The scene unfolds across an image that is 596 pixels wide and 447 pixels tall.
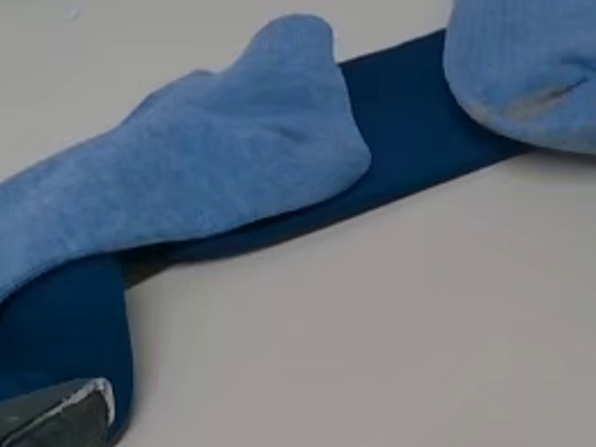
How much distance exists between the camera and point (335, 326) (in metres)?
0.22

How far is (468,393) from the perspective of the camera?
0.629 ft

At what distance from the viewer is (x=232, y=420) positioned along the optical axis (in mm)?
197

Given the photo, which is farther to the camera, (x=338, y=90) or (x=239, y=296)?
(x=338, y=90)

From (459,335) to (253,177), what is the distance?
0.257 feet

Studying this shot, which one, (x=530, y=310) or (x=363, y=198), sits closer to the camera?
(x=530, y=310)

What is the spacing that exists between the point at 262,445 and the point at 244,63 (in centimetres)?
14.2

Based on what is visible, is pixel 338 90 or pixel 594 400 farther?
pixel 338 90

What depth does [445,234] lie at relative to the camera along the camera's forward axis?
238 mm

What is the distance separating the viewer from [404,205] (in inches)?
9.91

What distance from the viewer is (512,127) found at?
0.824 ft

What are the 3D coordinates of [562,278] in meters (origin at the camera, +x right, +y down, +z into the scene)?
(0.064, 0.013, 0.217)

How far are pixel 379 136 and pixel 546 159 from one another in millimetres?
50

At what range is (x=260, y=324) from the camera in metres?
0.22

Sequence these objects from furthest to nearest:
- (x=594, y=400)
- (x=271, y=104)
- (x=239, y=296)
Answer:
(x=271, y=104), (x=239, y=296), (x=594, y=400)

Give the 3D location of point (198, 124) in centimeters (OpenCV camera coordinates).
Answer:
(-2.9, -2.8, 27.1)

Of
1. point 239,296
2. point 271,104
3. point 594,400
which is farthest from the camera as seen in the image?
point 271,104

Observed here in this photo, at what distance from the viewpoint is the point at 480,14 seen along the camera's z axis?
0.32 m

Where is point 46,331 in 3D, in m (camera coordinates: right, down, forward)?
(-0.059, 0.026, 0.216)

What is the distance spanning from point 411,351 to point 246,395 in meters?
0.04

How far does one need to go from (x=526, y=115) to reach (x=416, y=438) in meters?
0.11

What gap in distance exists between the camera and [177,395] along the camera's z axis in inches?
8.13
